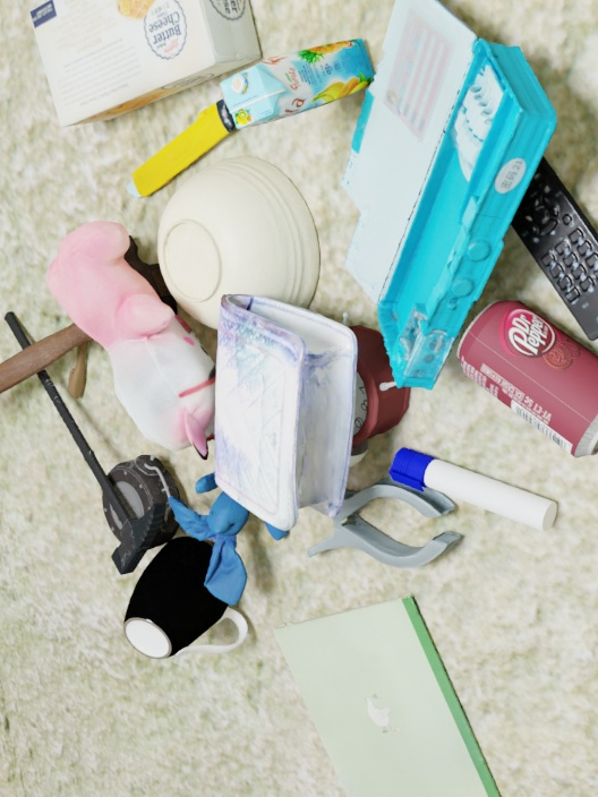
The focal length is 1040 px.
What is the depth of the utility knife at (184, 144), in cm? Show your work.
Edges: (131, 192), (227, 113)
Physical size across the view ~ 10.7 cm
Apparent size = sqrt((227 - 131)**2 + (192 - 113)**2) = 124 px
Depth = focal length * physical size / apparent size = 1040 * 10.7 / 124 = 89.7 cm
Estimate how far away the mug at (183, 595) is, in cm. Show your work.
Edges: (123, 625), (249, 625)
Physical size across the view ~ 12.0 cm
Apparent size = 249 - 123 = 126 px
Depth = focal length * physical size / apparent size = 1040 * 12.0 / 126 = 99.0 cm
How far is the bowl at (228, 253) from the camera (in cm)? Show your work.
Edges: (216, 162), (216, 329)
Physical size across the view ~ 13.7 cm
Apparent size = 329 - 162 = 167 px
Depth = focal length * physical size / apparent size = 1040 * 13.7 / 167 = 85.3 cm
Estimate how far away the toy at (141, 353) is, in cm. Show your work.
Edges: (66, 235), (207, 453)
Physical size across the view ~ 21.9 cm
Apparent size = sqrt((207 - 66)**2 + (453 - 235)**2) = 260 px
Depth = focal length * physical size / apparent size = 1040 * 21.9 / 260 = 87.6 cm
